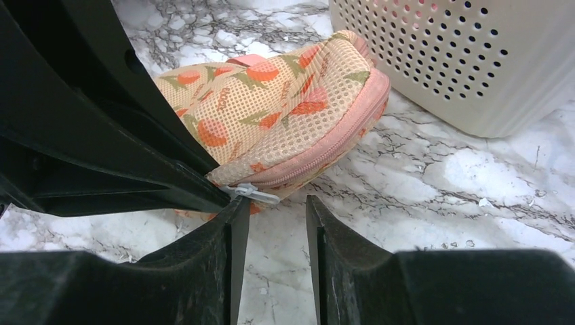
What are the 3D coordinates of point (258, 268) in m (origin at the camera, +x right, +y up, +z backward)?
(-0.027, -0.088, -0.248)

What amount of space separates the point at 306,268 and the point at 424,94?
18.4 centimetres

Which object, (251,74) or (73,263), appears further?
(251,74)

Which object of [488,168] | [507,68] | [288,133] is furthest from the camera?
[488,168]

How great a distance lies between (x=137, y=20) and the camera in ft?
1.45

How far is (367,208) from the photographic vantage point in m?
0.25

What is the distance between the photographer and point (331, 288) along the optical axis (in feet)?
0.20

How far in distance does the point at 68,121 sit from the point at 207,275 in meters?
0.06

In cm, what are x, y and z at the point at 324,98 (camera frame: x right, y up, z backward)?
(1.6, 3.1, -13.9)

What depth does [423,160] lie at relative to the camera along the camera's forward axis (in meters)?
0.26

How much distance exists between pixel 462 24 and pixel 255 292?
24.4 cm

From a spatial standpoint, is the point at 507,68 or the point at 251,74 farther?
the point at 251,74

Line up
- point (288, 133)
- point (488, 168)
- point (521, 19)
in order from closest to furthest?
point (288, 133) → point (521, 19) → point (488, 168)

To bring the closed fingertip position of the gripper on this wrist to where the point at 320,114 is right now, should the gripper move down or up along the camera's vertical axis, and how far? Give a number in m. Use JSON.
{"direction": "up", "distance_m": 0.041}

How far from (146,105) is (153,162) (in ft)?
0.07

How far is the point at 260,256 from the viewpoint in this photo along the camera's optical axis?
0.25 m

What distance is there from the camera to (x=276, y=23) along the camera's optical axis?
381 mm

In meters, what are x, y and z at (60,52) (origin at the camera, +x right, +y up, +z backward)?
(-0.066, 0.032, -0.083)

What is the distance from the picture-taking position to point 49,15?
0.07 meters

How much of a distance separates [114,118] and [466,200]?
0.835ft

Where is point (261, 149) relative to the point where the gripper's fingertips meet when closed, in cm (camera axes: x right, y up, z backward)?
(-0.6, 2.5, 1.6)

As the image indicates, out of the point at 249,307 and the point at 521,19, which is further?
the point at 249,307

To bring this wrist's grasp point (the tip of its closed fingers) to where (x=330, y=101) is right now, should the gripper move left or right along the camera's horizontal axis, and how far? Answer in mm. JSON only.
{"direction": "right", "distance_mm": 26}

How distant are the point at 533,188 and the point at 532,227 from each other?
3.3cm

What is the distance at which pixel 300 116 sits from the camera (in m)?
0.14

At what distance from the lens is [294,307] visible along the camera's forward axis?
0.753 ft

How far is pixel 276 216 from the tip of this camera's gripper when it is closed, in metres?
0.12
